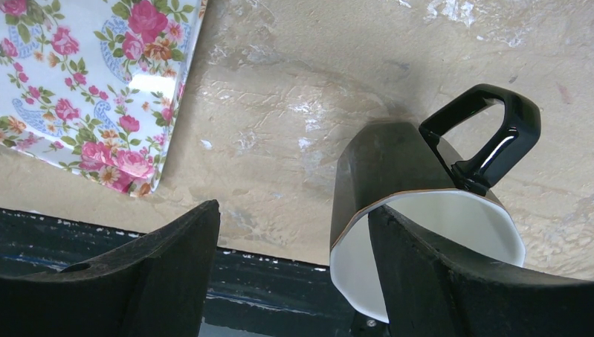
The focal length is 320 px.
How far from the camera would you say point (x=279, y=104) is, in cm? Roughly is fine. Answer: I'd say 23 cm.
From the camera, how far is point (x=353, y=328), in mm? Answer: 323 mm or so.
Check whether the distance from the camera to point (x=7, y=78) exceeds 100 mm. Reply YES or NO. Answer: YES
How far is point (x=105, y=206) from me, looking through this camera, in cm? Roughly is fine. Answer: It's about 30 cm away.
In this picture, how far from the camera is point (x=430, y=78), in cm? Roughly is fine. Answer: Approximately 21 cm.
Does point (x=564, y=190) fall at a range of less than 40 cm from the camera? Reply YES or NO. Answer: YES
